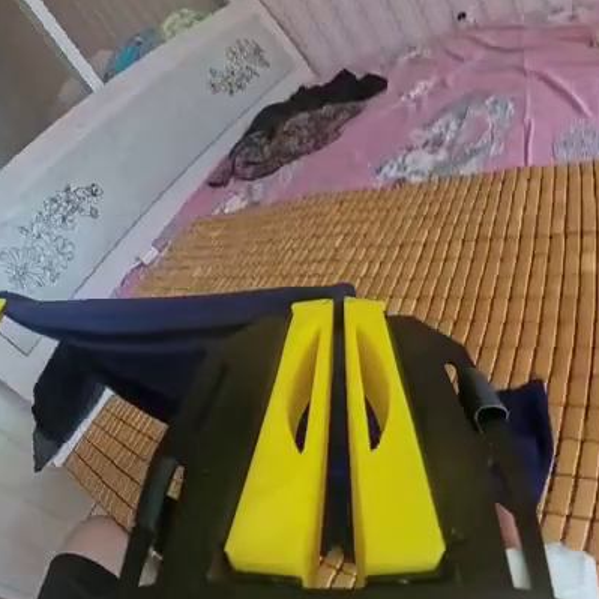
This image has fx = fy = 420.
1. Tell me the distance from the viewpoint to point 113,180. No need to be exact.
119 cm
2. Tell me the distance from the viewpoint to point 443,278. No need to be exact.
56 cm
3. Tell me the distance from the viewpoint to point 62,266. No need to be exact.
109 cm
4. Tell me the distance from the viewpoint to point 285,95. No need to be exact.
161 cm
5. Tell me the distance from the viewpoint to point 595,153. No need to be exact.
54 cm
